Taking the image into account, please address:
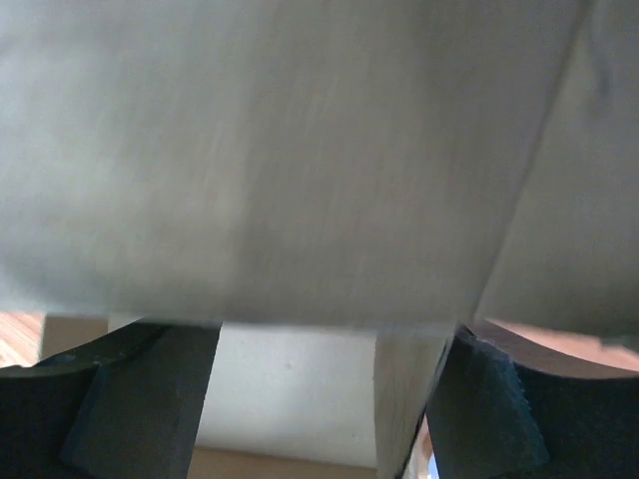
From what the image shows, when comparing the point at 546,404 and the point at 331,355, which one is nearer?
the point at 546,404

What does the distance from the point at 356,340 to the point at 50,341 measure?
224 millimetres

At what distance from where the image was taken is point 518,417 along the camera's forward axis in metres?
0.07

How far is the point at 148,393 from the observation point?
0.09 metres

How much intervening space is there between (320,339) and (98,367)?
0.23 meters

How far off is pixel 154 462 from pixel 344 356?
0.21 meters

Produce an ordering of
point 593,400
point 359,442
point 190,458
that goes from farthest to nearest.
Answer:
point 359,442 > point 190,458 > point 593,400

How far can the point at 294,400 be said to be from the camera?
0.29m

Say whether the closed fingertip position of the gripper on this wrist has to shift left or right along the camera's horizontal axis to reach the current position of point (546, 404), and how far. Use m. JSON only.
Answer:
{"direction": "right", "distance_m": 0.041}

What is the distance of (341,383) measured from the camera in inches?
11.28

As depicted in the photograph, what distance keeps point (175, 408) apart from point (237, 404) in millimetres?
215

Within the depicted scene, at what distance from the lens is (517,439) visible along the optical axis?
0.07 meters

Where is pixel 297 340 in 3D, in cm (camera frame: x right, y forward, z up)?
(-1.5, 29.3, -7.8)

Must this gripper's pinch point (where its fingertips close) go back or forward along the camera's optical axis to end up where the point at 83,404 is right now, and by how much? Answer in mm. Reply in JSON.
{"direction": "back", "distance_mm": 86}

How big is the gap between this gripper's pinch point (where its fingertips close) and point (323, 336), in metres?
0.15

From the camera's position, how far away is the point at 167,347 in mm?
97

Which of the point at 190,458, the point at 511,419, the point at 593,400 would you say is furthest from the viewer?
the point at 190,458

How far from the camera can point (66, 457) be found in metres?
0.06

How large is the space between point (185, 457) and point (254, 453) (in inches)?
8.44

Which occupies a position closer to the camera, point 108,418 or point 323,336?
point 108,418

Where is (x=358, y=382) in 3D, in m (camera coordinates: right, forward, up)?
(0.031, 0.285, -0.107)

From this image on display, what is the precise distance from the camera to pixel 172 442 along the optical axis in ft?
0.33

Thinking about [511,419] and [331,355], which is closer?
[511,419]

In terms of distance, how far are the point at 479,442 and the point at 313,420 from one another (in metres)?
0.23

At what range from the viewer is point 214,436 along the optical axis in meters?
0.30

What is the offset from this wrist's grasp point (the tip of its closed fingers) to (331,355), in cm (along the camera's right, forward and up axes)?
(1.8, 13.9, -6.9)

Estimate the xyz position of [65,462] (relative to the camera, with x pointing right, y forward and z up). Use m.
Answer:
(-0.042, 0.064, -0.037)
